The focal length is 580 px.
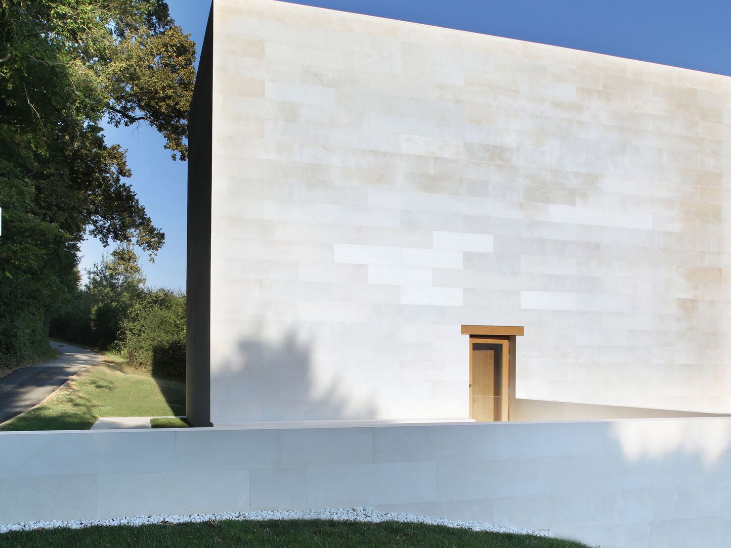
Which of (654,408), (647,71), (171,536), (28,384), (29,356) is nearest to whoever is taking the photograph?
(171,536)

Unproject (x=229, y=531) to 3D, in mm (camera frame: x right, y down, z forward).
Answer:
(-1118, 2121, 4649)

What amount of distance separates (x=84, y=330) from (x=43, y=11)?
33.2 m

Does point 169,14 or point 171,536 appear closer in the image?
point 171,536

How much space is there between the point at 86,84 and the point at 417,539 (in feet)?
42.8

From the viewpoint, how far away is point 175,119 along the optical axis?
19608 mm

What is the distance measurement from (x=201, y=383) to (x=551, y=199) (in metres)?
6.80

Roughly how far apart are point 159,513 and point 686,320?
31.7 ft

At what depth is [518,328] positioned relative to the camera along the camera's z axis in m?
9.67

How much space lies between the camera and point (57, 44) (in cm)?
1270

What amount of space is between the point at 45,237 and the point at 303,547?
1537 cm

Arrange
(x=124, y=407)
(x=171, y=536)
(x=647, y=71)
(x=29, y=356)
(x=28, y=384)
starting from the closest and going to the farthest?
(x=171, y=536) → (x=647, y=71) → (x=124, y=407) → (x=28, y=384) → (x=29, y=356)

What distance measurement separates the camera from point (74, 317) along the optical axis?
4240cm

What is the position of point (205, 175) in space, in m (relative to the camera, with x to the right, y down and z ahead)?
(-2.63, -1.61, 9.49)

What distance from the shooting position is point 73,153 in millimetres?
20487

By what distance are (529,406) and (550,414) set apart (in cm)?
44

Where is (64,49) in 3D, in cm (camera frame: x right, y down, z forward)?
(-667, -496, 1284)

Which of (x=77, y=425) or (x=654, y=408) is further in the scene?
(x=77, y=425)

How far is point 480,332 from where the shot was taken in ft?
30.9

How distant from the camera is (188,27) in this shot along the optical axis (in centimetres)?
2080

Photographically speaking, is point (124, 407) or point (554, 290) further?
point (124, 407)

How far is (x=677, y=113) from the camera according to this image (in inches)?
433

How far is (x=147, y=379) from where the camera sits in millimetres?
21482
